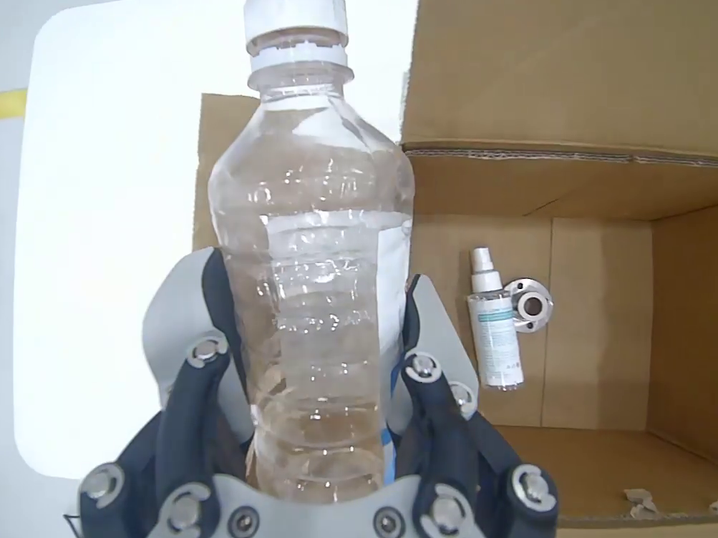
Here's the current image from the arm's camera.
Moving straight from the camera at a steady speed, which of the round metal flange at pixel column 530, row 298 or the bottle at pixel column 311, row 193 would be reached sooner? the bottle
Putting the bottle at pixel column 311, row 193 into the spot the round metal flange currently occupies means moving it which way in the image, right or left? right
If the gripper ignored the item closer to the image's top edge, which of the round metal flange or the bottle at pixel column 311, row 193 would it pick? the round metal flange
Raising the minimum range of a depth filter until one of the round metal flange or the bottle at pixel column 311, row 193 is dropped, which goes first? the bottle
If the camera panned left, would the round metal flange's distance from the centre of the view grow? yes
